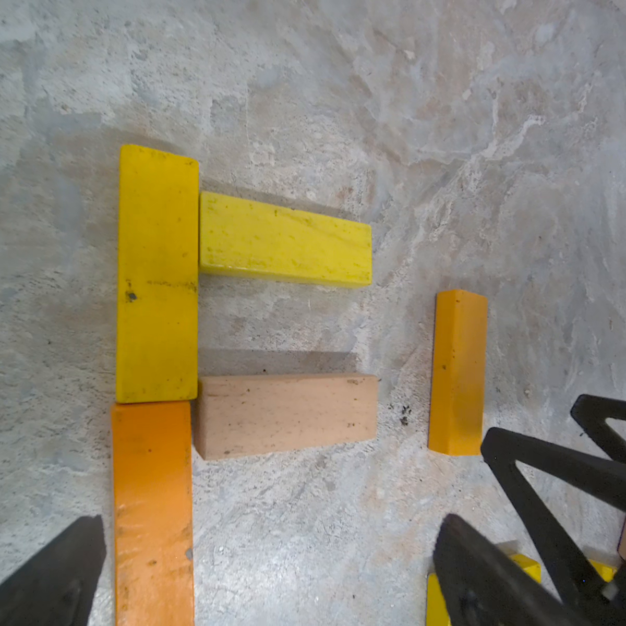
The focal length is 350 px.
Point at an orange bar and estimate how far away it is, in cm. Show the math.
Position in the image: (151, 509)
Opposite edges: (113, 514), (192, 513)
Size in the image = √((192 − 113)² + (514 − 513)²) = 79 px
True size ≈ 2.7 cm
Depth = focal length × true size / size in the image = 350 × 2.7 / 79 = 12.0 cm
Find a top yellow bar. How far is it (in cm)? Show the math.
Position in the image: (284, 238)
Opposite edges: (282, 280), (289, 208)
Size in the image = √((289 − 282)² + (280 − 208)²) = 72 px
True size ≈ 3.0 cm
Depth = focal length × true size / size in the image = 350 × 3.0 / 72 = 14.6 cm
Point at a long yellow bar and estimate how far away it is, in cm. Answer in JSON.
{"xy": [156, 275], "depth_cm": 12.9}
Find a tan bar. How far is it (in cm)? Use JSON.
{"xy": [284, 416], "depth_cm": 14.9}
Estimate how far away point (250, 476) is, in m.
0.157
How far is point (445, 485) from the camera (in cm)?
21.0
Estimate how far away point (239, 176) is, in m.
0.160
